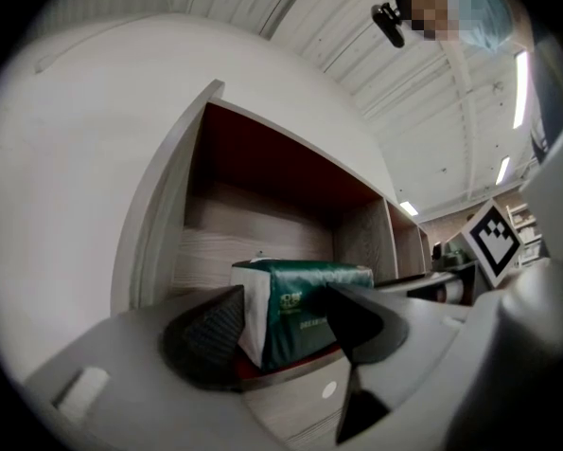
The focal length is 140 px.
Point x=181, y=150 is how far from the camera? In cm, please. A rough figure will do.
9 cm from the camera.
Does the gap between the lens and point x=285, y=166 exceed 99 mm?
yes
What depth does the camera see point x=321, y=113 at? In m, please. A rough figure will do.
About 0.50 m.
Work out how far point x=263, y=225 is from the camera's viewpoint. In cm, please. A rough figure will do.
I'd say 24 cm.
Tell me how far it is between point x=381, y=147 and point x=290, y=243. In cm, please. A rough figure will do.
About 237 cm apart.
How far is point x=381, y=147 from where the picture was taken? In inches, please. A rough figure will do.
66 in or so.
